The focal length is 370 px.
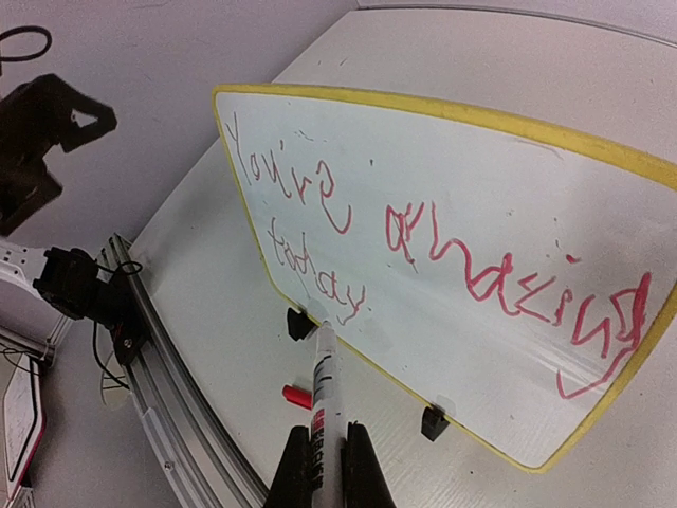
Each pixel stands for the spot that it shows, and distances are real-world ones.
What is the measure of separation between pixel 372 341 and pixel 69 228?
61.3 centimetres

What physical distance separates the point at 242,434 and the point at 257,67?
0.656 meters

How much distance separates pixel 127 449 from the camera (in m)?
0.381

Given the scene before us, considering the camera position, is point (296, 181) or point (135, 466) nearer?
point (296, 181)

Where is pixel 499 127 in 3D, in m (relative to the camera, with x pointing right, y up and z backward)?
(0.053, 0.040, -0.102)

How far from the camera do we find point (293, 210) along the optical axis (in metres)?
0.240

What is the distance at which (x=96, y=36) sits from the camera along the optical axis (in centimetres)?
44.7

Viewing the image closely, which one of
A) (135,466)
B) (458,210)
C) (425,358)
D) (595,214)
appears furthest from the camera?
(135,466)

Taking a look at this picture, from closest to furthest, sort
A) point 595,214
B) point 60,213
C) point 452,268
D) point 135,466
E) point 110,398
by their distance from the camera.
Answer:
point 595,214, point 452,268, point 135,466, point 110,398, point 60,213

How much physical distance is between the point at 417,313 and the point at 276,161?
0.413ft

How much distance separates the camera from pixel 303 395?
31.4 centimetres

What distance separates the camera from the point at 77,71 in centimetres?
45.4

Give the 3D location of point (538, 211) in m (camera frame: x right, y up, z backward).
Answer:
(0.069, 0.014, -0.107)

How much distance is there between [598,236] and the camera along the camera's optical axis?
93 millimetres

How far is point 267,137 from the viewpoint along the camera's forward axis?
0.708 feet

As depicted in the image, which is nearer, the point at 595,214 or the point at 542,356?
the point at 595,214

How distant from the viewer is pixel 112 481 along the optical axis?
366mm

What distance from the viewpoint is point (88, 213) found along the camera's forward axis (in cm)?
57.4

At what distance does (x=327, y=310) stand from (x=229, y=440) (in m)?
0.181

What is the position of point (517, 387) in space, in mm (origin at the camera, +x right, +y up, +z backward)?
(94, -67, -159)

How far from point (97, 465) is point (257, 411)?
1.017ft

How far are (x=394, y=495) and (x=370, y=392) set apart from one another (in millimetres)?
91

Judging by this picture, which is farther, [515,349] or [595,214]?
[515,349]
